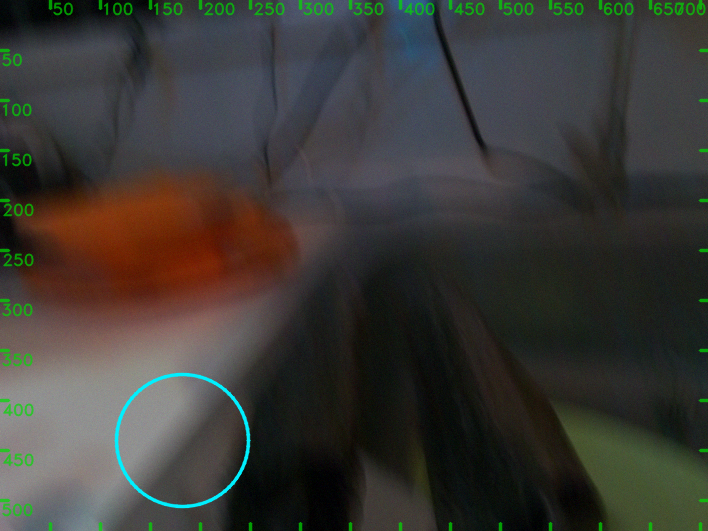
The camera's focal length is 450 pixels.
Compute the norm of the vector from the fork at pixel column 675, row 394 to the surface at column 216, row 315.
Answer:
45.3 cm
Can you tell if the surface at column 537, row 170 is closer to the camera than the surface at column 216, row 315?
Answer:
no
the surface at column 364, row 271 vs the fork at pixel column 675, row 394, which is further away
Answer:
the fork at pixel column 675, row 394
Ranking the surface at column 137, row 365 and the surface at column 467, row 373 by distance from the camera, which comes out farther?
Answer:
the surface at column 137, row 365
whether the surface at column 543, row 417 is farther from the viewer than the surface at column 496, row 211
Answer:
no
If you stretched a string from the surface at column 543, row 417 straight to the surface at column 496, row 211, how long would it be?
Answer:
46.6 cm
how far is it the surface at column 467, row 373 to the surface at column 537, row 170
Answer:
47.2 cm
